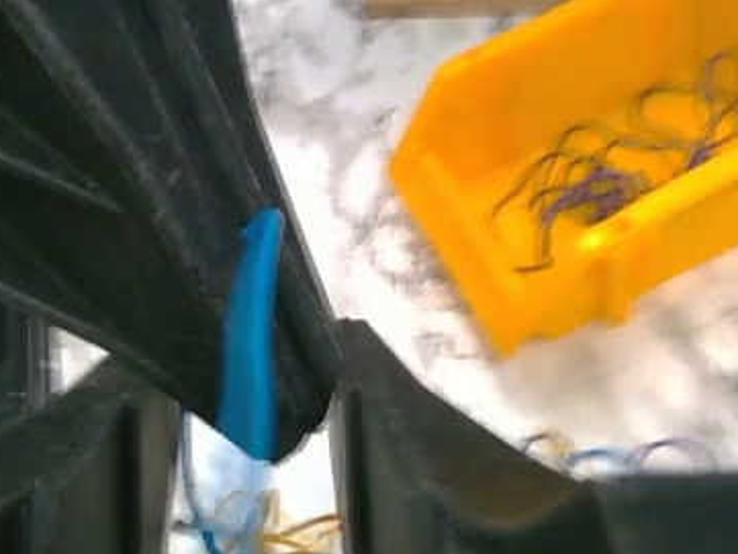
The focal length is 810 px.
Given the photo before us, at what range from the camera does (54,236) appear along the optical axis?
0.112 meters

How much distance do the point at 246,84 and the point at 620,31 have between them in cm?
32.5

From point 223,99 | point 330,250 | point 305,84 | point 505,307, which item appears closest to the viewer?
point 223,99

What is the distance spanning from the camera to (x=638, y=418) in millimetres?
347

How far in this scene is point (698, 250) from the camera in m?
0.361

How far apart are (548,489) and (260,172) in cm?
5.4

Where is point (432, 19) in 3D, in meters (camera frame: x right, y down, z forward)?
(0.039, -0.161, 0.500)

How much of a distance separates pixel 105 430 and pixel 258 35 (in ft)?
1.566

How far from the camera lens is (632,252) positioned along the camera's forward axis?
0.315 meters

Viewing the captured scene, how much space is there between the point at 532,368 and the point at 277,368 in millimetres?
280

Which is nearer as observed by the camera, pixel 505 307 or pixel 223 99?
pixel 223 99

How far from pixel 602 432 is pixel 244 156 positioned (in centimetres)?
28.1

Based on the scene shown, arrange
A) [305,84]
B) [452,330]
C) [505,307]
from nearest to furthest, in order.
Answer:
[505,307], [452,330], [305,84]

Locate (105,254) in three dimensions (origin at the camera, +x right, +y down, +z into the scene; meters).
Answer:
(-0.036, -0.003, 0.106)

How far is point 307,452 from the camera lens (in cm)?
36.9

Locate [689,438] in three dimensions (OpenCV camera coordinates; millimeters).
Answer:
(127, 64, 338)

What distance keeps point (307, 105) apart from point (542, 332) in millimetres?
211

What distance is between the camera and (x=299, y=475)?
1.196ft

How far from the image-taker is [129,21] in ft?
0.304

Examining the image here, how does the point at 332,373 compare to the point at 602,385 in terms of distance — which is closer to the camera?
the point at 332,373

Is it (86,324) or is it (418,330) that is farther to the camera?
(418,330)

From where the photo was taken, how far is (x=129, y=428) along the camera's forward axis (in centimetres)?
10.1

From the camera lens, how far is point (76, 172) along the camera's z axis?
10.2 centimetres
